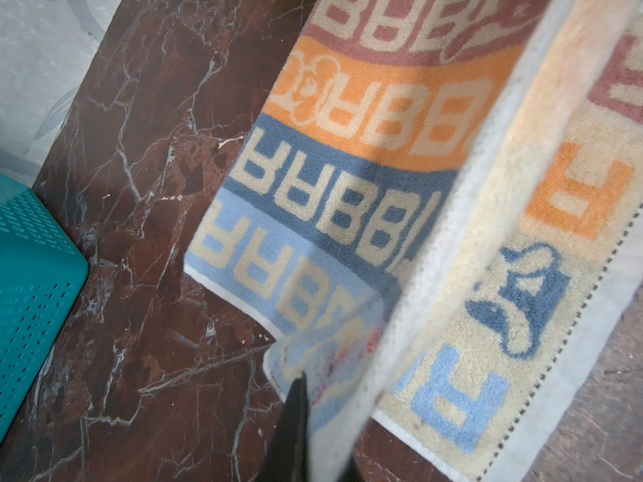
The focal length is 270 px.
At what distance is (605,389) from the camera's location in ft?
0.440

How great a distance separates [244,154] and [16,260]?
8.09 inches

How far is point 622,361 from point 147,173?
0.371m

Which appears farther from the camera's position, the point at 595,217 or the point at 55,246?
the point at 55,246

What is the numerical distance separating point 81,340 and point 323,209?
28.7 cm

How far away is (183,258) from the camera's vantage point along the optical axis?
0.239 meters

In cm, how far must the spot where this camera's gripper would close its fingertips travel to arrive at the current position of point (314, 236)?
10.8

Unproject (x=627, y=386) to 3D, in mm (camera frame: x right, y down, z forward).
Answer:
(142, 63, 132)

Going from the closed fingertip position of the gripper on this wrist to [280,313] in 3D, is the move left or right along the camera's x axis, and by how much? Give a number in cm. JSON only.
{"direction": "left", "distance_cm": 2.5}

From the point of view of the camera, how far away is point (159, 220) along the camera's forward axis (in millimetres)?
257

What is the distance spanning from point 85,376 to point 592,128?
0.434 meters

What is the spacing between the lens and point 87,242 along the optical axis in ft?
0.957

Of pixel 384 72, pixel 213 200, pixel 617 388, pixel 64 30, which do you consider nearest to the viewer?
pixel 617 388

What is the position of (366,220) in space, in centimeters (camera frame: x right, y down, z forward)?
(2.9, -1.2, 17.5)

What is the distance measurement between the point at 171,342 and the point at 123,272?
9.2cm

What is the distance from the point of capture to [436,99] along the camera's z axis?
0.170 m

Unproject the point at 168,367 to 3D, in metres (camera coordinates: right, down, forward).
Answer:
(-0.131, 0.101, 0.226)

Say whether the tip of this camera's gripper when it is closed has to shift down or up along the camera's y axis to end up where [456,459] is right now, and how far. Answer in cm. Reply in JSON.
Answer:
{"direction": "down", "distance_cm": 5.9}

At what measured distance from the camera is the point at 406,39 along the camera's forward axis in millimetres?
187

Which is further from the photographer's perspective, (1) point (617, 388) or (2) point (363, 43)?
(2) point (363, 43)

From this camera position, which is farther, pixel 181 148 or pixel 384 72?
pixel 181 148

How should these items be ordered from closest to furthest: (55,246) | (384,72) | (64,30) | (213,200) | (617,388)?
(617,388)
(384,72)
(213,200)
(55,246)
(64,30)

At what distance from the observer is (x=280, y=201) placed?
201mm

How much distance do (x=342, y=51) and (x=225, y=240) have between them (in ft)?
0.527

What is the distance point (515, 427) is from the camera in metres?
0.143

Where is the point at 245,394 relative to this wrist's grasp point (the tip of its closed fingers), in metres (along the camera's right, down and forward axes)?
(-0.051, 0.055, 0.103)

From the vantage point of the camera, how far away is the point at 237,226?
21.0 centimetres
